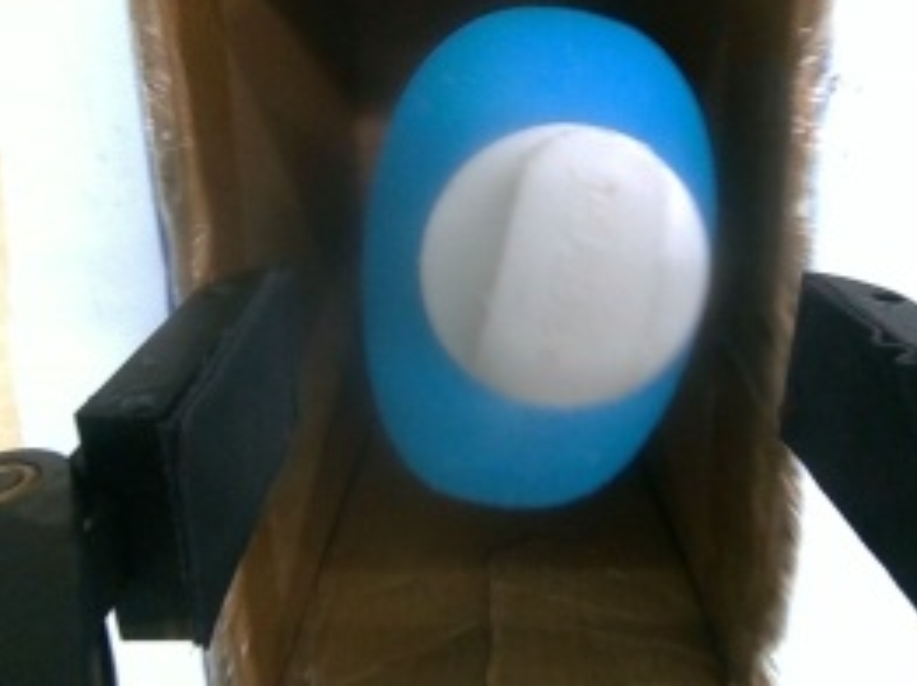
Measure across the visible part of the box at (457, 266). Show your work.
Actual size: about 9.5 cm
Edge pixels: (176, 266), (799, 266)
Size in pixels = 799 - 176 = 623 px
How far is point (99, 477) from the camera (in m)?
0.066
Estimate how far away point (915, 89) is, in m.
0.267
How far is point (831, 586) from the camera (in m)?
0.301
